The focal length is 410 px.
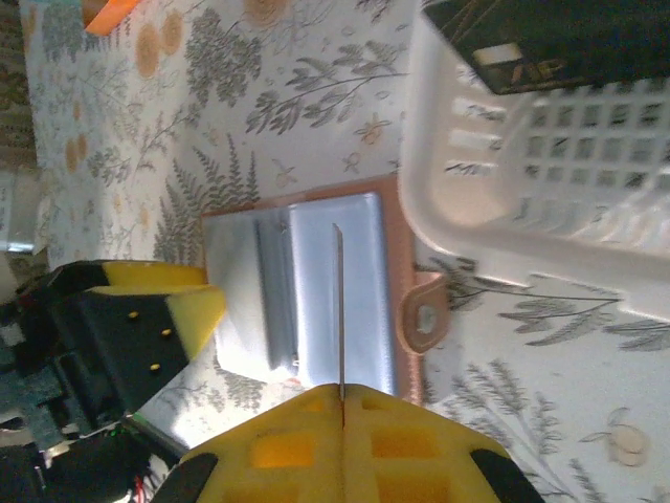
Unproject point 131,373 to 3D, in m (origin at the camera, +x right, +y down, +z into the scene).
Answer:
(-0.095, 0.056, 0.187)

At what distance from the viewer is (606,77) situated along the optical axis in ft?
0.382

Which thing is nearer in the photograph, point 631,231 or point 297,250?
point 631,231

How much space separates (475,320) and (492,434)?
0.045 metres

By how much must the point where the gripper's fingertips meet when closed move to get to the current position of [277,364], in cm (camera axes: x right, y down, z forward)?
(-3.5, 2.8, 13.7)

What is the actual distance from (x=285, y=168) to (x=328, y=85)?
5.0 centimetres

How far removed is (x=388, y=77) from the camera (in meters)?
0.174

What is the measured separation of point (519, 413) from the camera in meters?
0.151

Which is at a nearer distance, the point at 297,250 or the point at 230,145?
the point at 297,250

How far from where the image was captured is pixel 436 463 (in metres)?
0.060

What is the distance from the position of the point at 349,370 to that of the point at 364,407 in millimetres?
116

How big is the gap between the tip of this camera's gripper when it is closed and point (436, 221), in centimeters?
6.0

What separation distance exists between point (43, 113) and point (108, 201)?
230 mm

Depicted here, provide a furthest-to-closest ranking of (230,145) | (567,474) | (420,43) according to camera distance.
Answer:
(230,145)
(567,474)
(420,43)

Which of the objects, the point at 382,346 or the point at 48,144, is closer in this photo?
the point at 382,346

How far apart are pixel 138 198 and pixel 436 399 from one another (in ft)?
0.978

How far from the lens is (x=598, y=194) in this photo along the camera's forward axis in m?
0.126

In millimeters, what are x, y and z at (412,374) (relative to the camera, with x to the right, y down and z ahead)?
(33, 54, 178)

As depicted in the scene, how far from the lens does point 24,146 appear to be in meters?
0.603

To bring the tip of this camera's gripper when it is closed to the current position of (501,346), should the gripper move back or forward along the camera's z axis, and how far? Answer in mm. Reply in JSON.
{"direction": "forward", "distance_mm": 60}

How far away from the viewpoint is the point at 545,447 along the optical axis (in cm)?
14.6

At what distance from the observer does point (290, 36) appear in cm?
21.1

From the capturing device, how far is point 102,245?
1.379 ft

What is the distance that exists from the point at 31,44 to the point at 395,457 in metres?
0.670

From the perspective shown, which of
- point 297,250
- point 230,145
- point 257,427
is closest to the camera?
point 257,427

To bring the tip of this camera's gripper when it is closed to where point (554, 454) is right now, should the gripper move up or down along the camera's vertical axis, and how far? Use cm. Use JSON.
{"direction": "down", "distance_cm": 3.7}

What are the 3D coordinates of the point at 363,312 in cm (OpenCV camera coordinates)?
(1.2, 2.8, 18.7)
